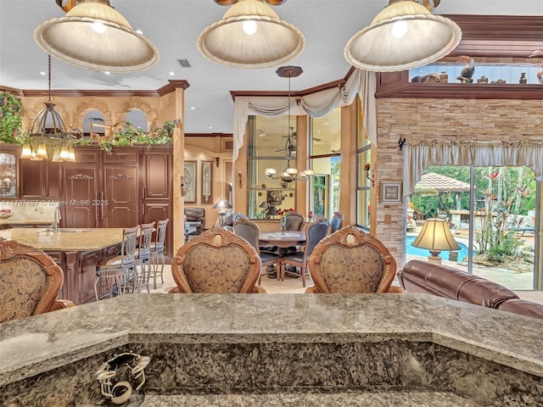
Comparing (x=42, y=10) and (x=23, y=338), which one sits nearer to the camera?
(x=23, y=338)

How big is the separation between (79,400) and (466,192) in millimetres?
5296

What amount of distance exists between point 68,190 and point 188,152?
4617mm

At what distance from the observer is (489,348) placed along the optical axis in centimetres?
84

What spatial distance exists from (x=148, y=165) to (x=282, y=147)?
116 inches

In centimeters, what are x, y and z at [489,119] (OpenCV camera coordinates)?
(328, -127, 441)

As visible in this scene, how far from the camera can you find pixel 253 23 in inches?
50.3

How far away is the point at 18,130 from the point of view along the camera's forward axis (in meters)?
5.67

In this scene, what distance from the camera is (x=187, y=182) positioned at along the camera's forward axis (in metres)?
9.89

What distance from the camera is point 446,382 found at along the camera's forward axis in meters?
0.91

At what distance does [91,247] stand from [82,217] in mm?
3358

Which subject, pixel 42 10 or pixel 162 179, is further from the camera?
pixel 162 179

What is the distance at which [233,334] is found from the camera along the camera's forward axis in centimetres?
92

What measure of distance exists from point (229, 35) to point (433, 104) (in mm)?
4021

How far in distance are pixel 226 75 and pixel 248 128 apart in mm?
1776

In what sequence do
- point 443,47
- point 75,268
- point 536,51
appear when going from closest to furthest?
point 443,47 < point 75,268 < point 536,51

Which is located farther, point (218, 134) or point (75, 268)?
point (218, 134)

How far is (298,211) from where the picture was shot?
6.59 metres

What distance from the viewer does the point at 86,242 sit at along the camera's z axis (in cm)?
335

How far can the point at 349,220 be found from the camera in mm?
5797

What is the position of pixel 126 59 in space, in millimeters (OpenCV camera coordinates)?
(-704, -700, 1423)

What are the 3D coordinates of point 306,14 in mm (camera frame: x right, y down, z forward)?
(418, -2240, 3471)

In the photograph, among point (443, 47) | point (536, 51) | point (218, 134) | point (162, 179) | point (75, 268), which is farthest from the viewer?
point (218, 134)
